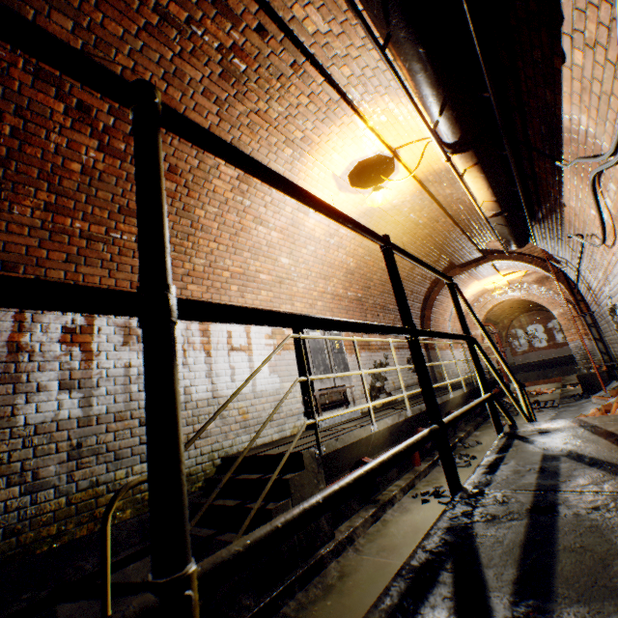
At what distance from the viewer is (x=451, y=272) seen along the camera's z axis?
10.9m

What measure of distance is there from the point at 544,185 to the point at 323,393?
15.6 ft

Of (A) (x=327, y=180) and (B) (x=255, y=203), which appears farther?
(A) (x=327, y=180)

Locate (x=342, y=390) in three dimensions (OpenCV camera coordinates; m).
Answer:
(0.67, 1.64, 6.22)

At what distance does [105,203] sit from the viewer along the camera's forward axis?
3.40 m

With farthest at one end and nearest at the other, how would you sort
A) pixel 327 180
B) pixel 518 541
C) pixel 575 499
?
pixel 327 180 > pixel 575 499 > pixel 518 541

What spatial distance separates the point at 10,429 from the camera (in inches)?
103

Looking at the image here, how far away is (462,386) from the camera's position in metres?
8.74

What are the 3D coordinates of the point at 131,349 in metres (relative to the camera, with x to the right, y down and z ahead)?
(-2.02, 0.46, 3.53)

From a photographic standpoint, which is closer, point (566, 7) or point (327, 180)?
point (566, 7)

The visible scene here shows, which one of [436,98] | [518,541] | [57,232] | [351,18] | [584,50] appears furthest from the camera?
[57,232]

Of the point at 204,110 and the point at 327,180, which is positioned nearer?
the point at 204,110

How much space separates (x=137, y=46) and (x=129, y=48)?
71mm

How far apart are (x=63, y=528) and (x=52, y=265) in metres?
2.42

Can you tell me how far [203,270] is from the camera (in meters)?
4.41

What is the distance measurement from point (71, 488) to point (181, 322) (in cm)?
198

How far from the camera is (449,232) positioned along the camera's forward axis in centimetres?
770

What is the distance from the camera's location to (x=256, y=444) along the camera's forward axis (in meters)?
4.41

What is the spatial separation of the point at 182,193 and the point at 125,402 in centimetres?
257

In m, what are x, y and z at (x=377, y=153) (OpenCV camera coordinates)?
(1.01, -2.32, 4.59)

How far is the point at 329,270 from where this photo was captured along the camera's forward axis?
21.7 feet

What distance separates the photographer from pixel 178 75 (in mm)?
3121

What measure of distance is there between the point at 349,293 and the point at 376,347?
1757 millimetres
